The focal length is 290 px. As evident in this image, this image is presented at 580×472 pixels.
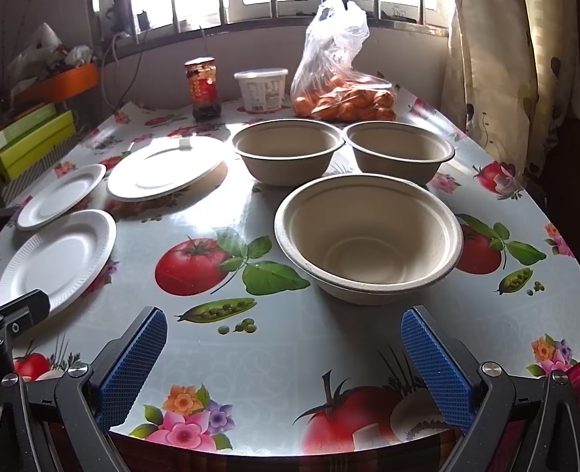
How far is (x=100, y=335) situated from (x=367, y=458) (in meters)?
0.200

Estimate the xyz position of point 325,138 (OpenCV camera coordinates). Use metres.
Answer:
(0.044, -0.118, 0.331)

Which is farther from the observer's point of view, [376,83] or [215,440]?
[376,83]

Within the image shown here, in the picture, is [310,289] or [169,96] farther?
[169,96]

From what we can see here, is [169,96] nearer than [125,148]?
No

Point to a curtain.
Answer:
(509,28)

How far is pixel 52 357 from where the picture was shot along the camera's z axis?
152 mm

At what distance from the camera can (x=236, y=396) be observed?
145 mm

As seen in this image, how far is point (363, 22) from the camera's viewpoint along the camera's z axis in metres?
0.363

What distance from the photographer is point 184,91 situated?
0.693m

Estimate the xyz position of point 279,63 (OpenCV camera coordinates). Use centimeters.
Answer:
(-2.5, -46.5, 67.0)

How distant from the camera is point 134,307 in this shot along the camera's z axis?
196 mm

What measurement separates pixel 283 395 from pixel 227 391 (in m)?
0.034

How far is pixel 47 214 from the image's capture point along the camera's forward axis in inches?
12.23

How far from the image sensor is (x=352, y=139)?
320 mm

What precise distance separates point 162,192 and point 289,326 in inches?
8.52

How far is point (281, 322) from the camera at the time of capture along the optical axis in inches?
7.33

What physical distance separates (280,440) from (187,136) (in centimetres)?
50.8
